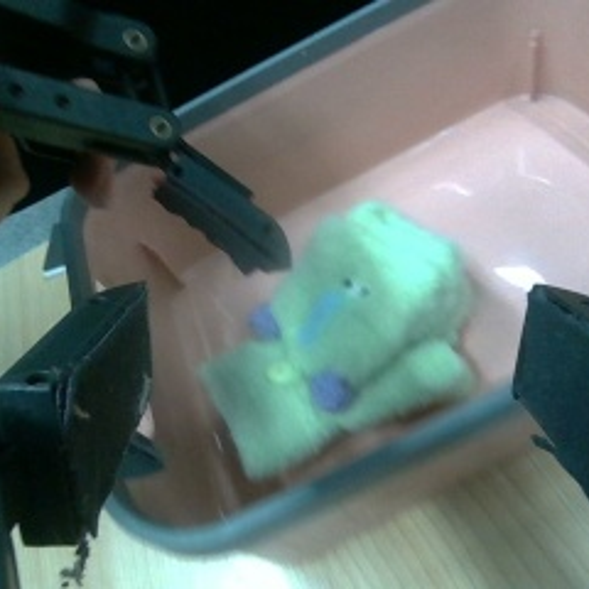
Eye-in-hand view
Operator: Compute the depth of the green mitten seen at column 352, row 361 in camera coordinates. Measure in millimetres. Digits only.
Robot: 199
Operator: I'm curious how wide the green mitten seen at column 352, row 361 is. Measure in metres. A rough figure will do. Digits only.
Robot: 0.07
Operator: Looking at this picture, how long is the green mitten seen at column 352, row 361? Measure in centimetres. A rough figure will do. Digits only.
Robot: 11
